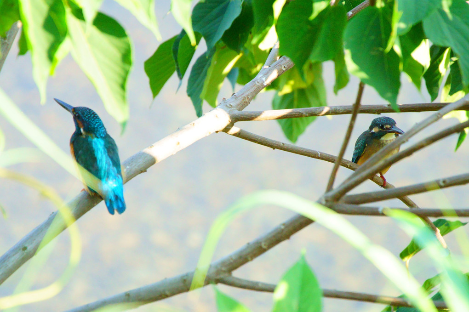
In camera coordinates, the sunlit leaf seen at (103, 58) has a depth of 70.3 cm.
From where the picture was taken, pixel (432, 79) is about 101.3 cm away.
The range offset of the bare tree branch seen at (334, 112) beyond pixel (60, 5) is 29.8 cm.
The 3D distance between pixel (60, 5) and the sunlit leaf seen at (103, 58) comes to 7.3 cm.
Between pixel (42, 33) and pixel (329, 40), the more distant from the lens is pixel (329, 40).
